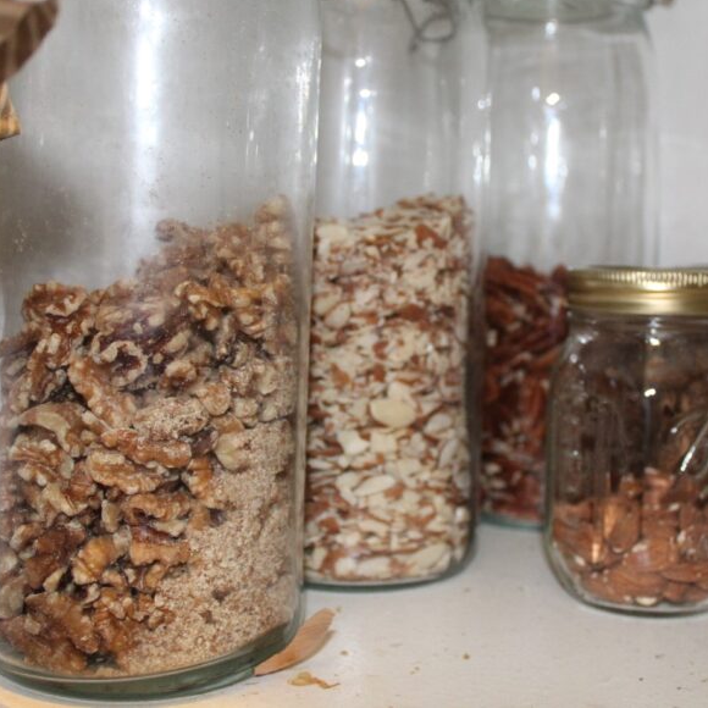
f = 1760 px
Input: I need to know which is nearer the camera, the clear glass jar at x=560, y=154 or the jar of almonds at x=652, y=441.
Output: the jar of almonds
